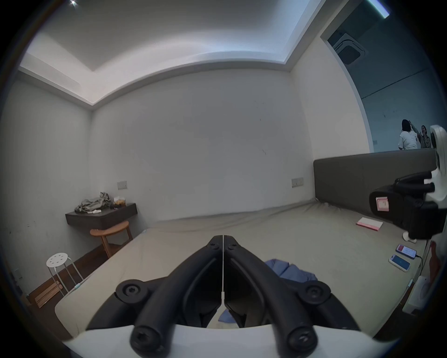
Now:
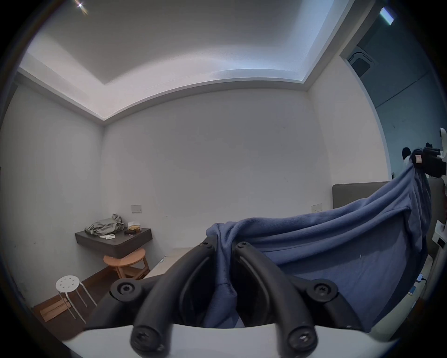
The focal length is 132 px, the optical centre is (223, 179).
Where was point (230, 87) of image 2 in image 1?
[212, 68]
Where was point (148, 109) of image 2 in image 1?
[134, 91]
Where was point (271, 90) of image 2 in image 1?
[252, 70]
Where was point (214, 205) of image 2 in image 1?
[194, 177]
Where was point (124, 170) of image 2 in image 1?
[111, 150]
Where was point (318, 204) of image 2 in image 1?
[299, 178]
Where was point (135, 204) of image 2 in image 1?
[121, 181]
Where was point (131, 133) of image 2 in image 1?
[117, 114]
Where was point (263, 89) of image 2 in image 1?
[244, 69]
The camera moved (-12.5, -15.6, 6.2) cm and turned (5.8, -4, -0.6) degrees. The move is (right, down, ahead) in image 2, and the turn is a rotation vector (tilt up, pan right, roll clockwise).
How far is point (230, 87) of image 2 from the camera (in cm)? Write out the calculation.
In image 1: (212, 68)
Lens distortion: too large to triangulate
Estimated depth ~ 142.3 cm
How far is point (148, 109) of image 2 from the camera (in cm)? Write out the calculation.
In image 1: (134, 91)
Lens distortion: too large to triangulate
Estimated depth ~ 149.0 cm
